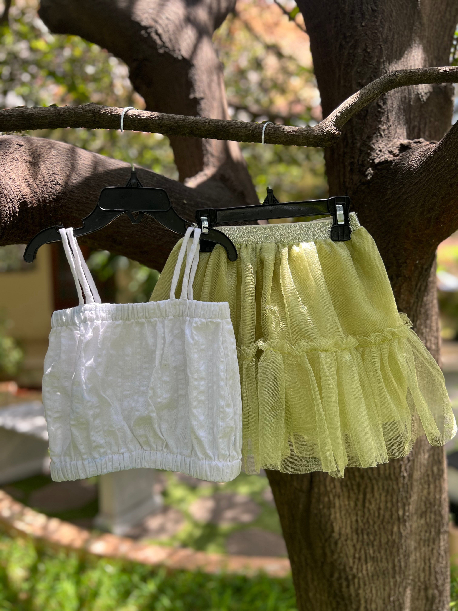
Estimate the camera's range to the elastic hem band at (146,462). 990 mm
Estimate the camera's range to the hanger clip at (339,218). 1011 mm
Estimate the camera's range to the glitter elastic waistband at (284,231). 1026 mm
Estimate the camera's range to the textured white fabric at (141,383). 1004 mm
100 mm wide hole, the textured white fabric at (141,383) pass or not no
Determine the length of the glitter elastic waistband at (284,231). 214 mm
